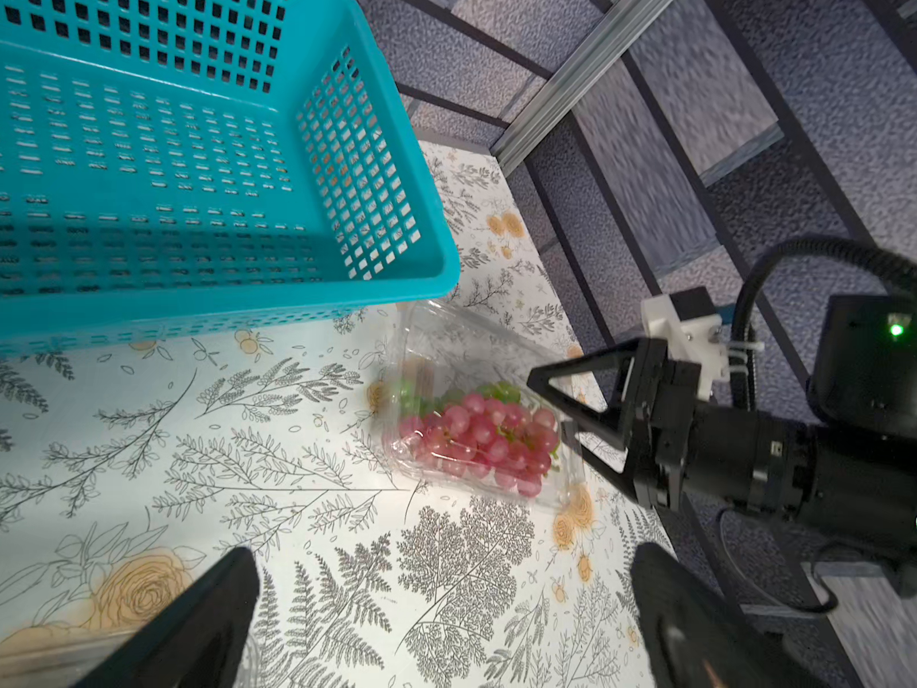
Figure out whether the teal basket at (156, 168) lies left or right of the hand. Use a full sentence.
To bring the tool in line with the teal basket at (156, 168), nudge it left.
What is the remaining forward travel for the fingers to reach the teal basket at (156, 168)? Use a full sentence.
Looking down the gripper's axis, the fingertips are behind the teal basket at (156, 168) by 231mm.
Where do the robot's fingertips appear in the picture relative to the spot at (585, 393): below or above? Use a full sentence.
The robot's fingertips appear below the spot at (585, 393) in the picture.
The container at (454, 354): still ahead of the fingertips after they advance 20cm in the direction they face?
yes
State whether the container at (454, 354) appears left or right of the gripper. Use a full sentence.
Relative to my fingers, the container at (454, 354) is on my right.
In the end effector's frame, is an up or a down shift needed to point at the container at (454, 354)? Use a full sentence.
To aim directly at the container at (454, 354), the end effector must shift, in its own frame, down.
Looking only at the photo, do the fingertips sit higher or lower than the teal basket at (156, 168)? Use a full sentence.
In the photo, the fingertips appear lower than the teal basket at (156, 168).
